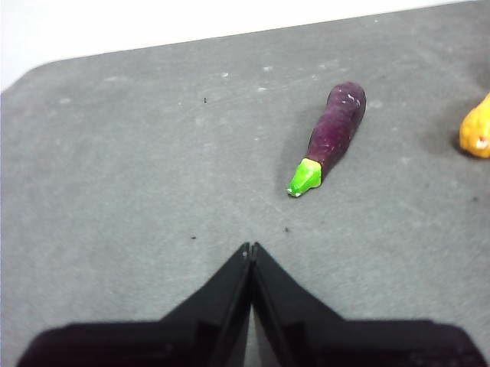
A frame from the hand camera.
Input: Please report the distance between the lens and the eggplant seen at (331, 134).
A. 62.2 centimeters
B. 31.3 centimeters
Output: B
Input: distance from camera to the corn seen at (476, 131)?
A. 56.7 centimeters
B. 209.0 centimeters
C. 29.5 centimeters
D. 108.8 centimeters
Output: C
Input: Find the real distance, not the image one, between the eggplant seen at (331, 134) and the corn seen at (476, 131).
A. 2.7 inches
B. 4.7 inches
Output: B
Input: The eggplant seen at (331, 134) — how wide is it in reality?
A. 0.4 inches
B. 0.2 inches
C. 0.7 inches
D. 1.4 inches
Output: D
